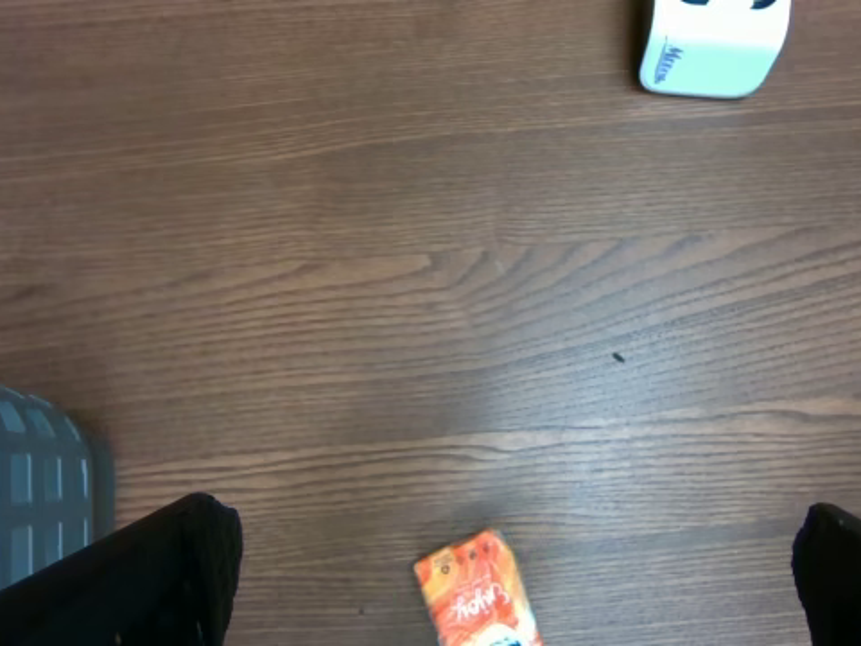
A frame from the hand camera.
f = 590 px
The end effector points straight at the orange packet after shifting two centimetres left and nineteen centimetres down.
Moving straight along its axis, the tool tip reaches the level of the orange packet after sixteen centimetres.
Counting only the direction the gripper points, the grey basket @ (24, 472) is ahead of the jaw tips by thirteen centimetres.
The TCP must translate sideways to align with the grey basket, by twenty-two centimetres left.
